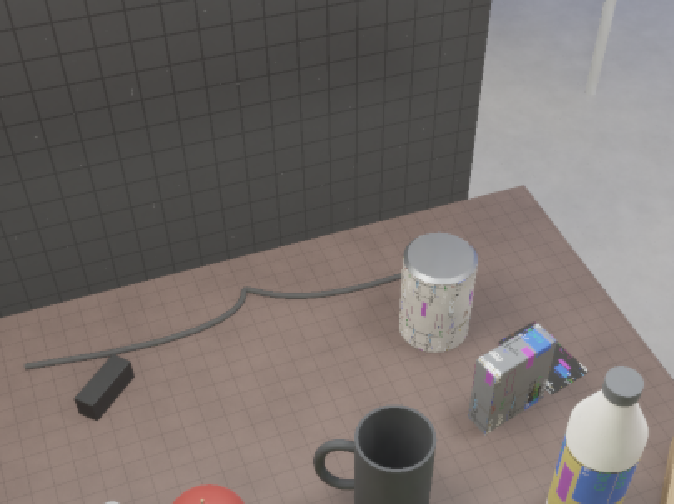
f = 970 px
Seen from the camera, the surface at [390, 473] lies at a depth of 78 cm.
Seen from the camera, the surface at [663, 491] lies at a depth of 87 cm.
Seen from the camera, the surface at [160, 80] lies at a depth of 111 cm.
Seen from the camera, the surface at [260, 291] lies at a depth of 106 cm.
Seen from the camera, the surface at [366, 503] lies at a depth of 83 cm.
